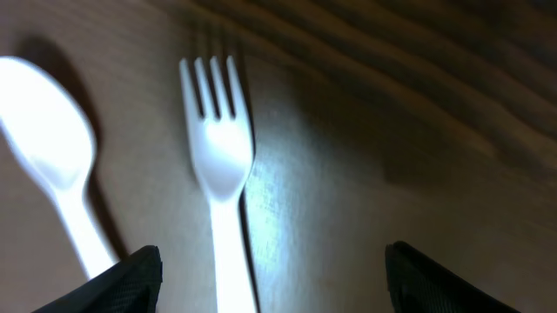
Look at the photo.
Q: Is the fork on the left or right of the gripper as seen in the photo?
A: Left.
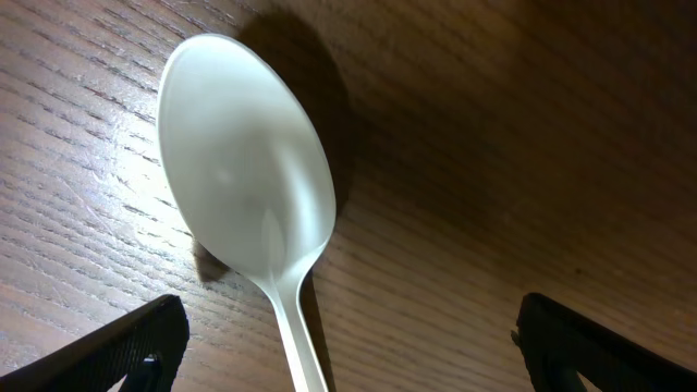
Q: Is the white spoon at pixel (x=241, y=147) on the left or right of the gripper as seen in the photo?
A: Left.
